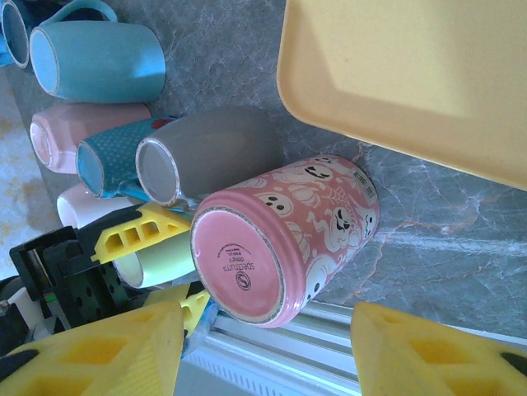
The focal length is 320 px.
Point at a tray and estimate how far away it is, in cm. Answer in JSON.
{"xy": [422, 78], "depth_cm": 20.1}
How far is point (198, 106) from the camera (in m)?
0.334
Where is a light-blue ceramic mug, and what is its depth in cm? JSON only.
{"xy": [86, 61], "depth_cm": 29.1}
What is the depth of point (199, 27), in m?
0.304
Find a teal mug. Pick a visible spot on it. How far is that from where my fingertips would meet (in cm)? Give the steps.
Where the fingertips would meet: at (268, 316), depth: about 9.3 cm
Teal mug: at (107, 171), depth: about 28.3 cm
Forward = object depth - fingertip depth = 28.3 - 9.3 = 19.0 cm
Right of the fingertips: about -14.1 cm
Down from the fingertips: about -5.6 cm
Distance = sqrt(forward^2 + right^2 + down^2) = sqrt(19.0^2 + (-14.1)^2 + (-5.6)^2) = 24.3 cm
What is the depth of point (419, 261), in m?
0.237
